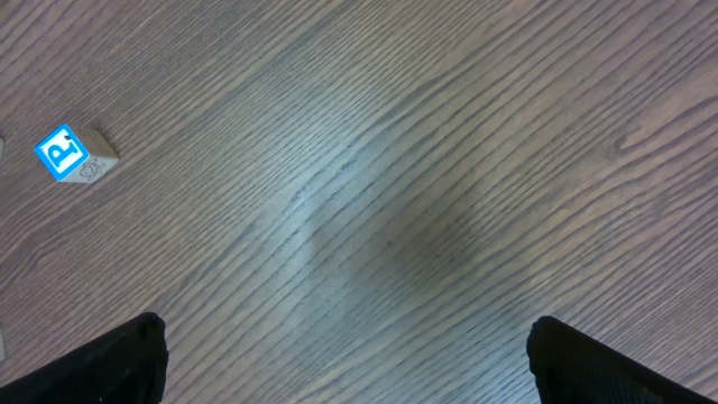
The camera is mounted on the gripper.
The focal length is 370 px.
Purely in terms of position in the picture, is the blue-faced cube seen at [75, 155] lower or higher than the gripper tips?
Higher
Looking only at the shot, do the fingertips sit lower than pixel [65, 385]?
No
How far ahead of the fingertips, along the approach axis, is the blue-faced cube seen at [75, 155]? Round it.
17 centimeters
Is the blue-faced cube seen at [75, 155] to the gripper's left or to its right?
Left
